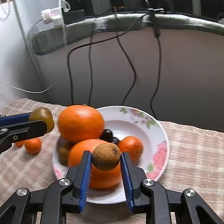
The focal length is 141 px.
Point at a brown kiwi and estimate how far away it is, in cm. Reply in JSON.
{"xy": [106, 156], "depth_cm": 11.2}
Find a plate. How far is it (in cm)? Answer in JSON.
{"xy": [160, 133], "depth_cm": 20.4}
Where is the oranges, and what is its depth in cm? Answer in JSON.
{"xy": [81, 123], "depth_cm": 18.6}
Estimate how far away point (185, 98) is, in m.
0.336
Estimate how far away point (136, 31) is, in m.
0.280
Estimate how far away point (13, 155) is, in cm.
26.0
